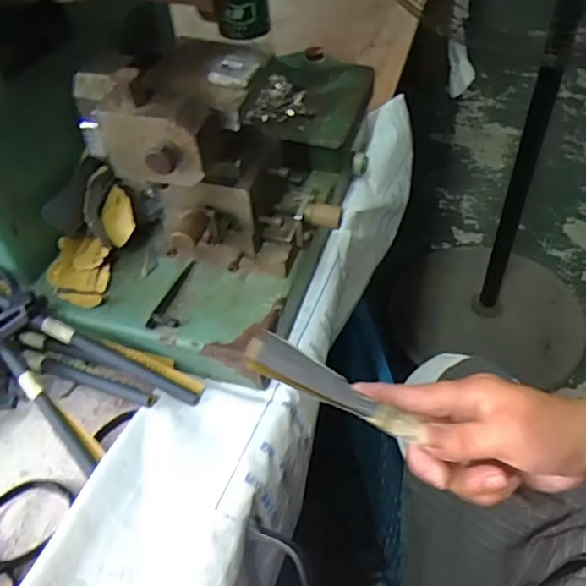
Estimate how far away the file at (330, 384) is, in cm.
32.7
